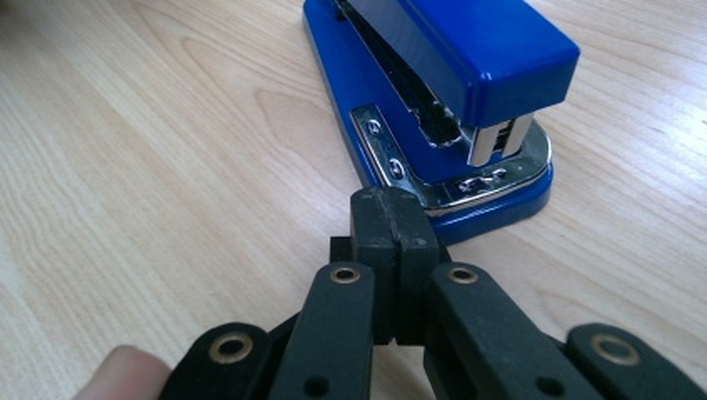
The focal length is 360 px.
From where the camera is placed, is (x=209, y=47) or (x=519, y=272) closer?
(x=519, y=272)

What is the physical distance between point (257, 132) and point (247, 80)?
3.2 cm

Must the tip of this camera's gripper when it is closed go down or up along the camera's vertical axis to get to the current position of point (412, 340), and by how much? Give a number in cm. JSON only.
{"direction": "down", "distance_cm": 2.4}

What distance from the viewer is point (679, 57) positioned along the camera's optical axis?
14.6cm

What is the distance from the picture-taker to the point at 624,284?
0.10m

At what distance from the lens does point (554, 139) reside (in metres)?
0.13

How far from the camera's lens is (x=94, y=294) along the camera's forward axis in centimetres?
11.1

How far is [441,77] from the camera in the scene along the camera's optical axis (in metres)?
0.07

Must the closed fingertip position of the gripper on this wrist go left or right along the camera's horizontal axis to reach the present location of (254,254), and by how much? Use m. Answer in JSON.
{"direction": "left", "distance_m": 0.040}

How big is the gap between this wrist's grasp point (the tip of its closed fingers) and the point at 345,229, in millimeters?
12

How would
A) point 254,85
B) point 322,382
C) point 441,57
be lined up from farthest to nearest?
point 254,85 > point 441,57 > point 322,382

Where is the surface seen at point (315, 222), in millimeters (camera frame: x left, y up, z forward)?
(12, -7, 118)

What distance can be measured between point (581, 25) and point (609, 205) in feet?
0.31

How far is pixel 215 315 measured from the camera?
10.5cm

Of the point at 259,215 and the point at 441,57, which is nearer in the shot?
the point at 441,57

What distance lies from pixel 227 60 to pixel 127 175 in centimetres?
6.8

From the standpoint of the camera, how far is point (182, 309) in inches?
4.21

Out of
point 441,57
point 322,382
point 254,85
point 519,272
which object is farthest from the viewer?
point 254,85

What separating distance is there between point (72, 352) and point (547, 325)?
133mm

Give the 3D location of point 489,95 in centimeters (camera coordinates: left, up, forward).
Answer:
(-2.9, 2.2, 7.7)

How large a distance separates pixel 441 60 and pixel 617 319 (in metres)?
0.08

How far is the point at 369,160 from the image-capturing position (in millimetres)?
116

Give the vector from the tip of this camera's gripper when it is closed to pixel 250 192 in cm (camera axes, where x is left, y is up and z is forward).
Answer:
(4.4, 0.9, 1.4)

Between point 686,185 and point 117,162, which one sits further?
point 117,162

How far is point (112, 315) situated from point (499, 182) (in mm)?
121

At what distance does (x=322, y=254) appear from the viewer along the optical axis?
0.11 m

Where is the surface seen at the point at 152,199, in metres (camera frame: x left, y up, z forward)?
(0.071, 0.000, 0.128)
